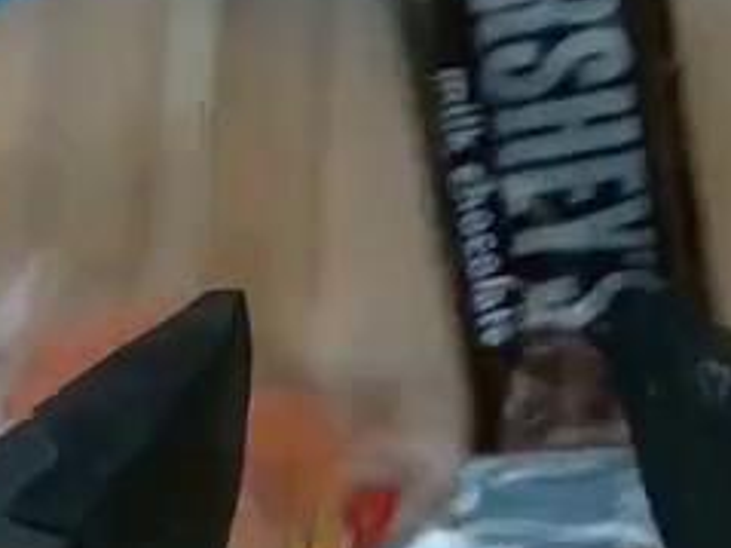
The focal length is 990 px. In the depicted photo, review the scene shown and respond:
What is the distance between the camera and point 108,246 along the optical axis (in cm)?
11.7

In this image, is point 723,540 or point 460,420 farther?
point 460,420

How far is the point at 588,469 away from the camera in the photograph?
0.121 meters

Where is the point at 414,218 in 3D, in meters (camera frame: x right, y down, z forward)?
(0.006, -0.007, 0.114)

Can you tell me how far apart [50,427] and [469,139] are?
0.187ft

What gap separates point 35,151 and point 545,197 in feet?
0.193

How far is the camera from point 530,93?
0.109 m

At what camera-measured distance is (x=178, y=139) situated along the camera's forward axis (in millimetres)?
113

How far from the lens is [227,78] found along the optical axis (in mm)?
110

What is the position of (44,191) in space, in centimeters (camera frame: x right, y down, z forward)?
(-3.8, -1.0, 11.5)

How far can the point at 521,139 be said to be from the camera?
110 mm

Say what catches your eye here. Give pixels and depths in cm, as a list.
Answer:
- blurred orange wrapper (289, 500): 12.4 cm

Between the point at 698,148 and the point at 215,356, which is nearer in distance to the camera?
the point at 215,356

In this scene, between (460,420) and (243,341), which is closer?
(243,341)

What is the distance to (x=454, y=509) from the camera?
4.90 inches

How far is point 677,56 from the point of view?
108mm

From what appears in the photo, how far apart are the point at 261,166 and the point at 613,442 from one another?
5.3 centimetres

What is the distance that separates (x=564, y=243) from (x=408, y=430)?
0.030 m
